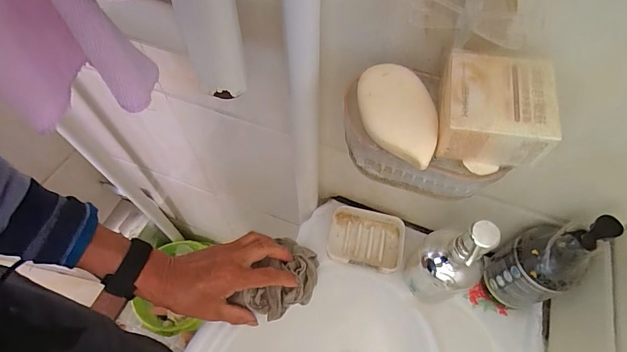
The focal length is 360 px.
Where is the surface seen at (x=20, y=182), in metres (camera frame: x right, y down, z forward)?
(-0.277, 0.006, 0.342)

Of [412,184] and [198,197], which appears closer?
[412,184]

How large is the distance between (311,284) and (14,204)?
33.3 cm

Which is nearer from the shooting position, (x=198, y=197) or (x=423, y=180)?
(x=423, y=180)

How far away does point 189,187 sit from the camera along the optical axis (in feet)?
2.582

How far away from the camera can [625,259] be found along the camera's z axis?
0.370m

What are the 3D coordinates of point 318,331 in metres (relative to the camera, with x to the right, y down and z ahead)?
(0.008, 0.233, 0.541)

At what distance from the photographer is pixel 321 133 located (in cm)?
46.2

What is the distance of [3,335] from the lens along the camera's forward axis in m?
0.385

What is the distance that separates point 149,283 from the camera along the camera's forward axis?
0.398 m

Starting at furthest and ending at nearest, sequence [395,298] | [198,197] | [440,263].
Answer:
[198,197] > [395,298] > [440,263]

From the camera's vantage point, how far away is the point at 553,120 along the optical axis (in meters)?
0.231

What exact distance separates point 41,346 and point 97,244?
0.171 m

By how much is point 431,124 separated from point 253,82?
24.2 centimetres

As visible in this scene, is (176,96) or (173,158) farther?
(173,158)

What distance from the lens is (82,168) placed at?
2.745 ft

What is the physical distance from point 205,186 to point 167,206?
12.40 inches

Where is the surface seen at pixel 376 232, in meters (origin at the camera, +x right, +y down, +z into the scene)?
(0.095, 0.085, 0.545)

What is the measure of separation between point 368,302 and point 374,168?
11.55 inches

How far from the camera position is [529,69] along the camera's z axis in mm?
249

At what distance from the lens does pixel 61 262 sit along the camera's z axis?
36.8 centimetres

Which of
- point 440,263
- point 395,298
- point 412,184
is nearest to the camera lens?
point 412,184

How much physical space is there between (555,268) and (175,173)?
2.208 ft
